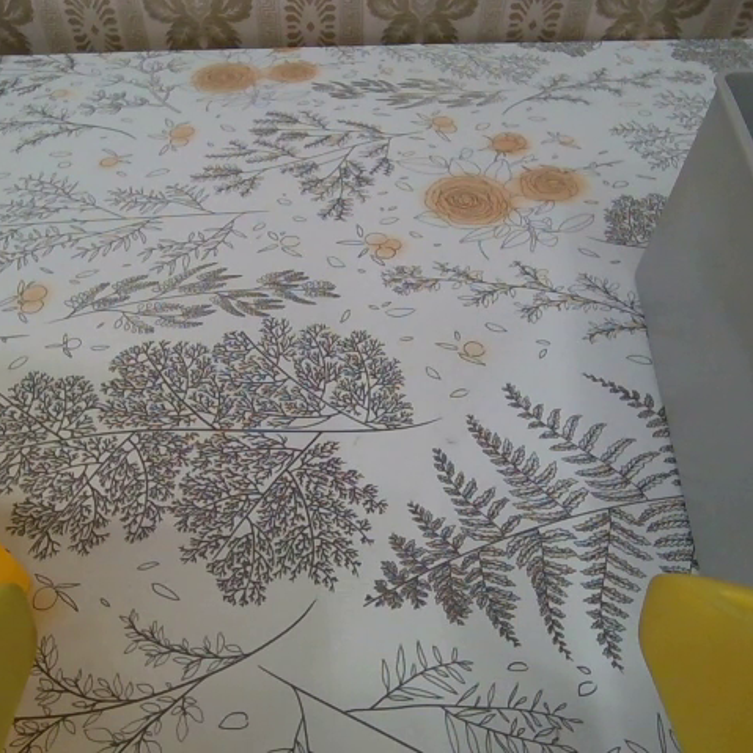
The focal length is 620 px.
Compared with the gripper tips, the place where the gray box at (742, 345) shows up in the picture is higher.
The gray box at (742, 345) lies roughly 123mm from the fingertips.
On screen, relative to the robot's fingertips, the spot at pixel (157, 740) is lower.
